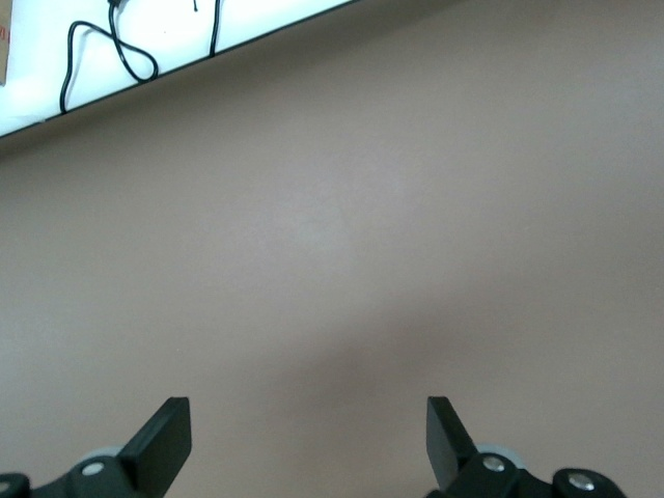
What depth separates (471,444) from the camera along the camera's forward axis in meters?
0.117

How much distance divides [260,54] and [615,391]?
60.7 cm

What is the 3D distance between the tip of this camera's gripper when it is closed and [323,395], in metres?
0.364

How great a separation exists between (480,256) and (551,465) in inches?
10.69

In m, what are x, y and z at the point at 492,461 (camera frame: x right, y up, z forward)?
(0.041, -0.055, 0.105)

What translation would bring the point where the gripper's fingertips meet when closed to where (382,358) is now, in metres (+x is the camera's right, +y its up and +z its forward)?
(0.069, -0.069, 0.340)

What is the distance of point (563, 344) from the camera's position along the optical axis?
1.614ft

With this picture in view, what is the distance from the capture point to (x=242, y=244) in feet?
1.664

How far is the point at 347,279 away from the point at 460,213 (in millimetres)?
162

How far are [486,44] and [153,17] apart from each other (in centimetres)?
41.9

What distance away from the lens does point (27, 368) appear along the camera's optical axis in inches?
20.52

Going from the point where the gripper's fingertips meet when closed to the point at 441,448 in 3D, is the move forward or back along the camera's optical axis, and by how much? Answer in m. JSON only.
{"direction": "back", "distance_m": 0.036}

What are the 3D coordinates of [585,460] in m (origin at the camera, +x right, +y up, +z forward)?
(0.307, -0.254, 0.489)

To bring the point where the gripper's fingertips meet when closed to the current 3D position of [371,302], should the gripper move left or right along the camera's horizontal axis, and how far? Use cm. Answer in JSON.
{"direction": "right", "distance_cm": 5.6}

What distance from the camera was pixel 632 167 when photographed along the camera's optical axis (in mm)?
481

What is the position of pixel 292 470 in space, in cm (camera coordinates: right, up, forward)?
(-5.5, -27.8, 51.1)

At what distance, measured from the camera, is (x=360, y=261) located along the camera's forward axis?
19.76 inches

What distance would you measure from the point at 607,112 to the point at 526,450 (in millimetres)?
425

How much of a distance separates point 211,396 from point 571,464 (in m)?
0.456

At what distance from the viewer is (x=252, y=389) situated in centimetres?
51.1

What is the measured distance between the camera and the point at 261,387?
0.511 meters

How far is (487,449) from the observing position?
0.465m
